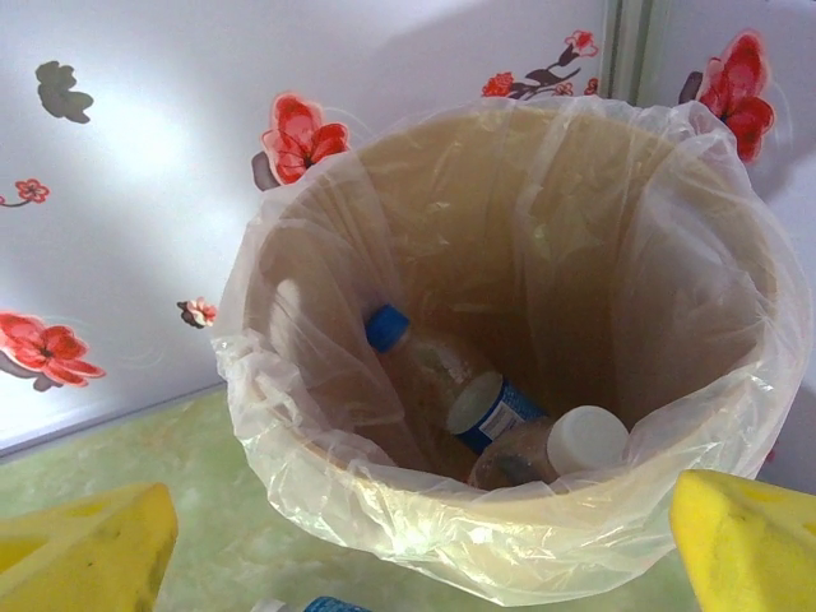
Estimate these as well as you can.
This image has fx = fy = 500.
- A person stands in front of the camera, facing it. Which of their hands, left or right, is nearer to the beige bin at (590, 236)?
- left
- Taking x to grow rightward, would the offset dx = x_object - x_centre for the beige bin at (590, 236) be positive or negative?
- positive
